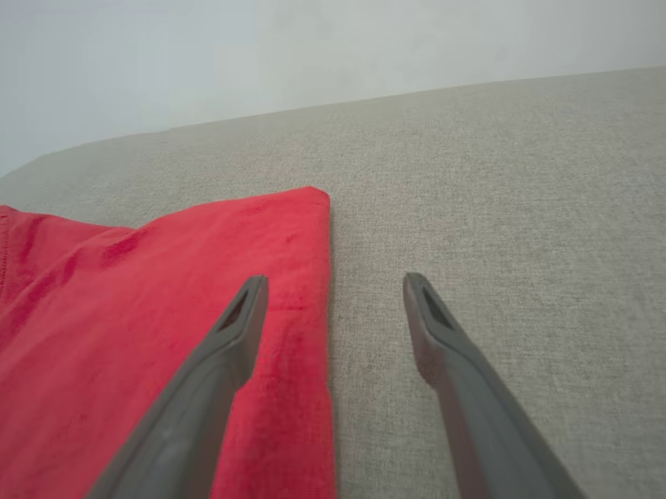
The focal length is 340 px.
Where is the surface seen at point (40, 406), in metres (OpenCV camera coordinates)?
(-0.117, 0.063, 0.132)

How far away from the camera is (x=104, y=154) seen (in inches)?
16.38

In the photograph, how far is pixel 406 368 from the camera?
13.1 cm

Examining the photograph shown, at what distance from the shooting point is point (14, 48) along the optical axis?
64.2 centimetres

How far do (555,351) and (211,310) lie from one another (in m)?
0.141

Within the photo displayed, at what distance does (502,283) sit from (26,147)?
0.999 meters

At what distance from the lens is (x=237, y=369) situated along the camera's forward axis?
0.081 meters

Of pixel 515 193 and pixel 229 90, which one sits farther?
pixel 229 90

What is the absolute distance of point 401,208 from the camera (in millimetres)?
200

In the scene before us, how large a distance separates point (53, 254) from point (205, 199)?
0.098 m

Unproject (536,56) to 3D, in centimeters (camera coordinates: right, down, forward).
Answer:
(29.0, -27.5, 48.2)

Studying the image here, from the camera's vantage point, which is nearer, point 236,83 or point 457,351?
point 457,351

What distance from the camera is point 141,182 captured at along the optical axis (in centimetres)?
31.0

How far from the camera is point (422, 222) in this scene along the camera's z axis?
0.615 feet

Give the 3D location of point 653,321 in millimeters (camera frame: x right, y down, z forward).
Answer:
(125, 28, 121)

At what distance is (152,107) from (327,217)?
0.632 metres

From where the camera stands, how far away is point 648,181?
0.175 metres

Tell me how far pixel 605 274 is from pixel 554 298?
0.088 ft

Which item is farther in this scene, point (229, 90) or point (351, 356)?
point (229, 90)

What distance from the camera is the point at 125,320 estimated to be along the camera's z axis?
0.156 meters

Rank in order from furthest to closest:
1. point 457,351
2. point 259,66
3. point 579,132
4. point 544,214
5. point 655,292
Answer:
point 259,66
point 579,132
point 544,214
point 655,292
point 457,351

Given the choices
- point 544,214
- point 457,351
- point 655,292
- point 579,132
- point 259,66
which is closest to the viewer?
point 457,351

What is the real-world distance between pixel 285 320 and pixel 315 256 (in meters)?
0.038
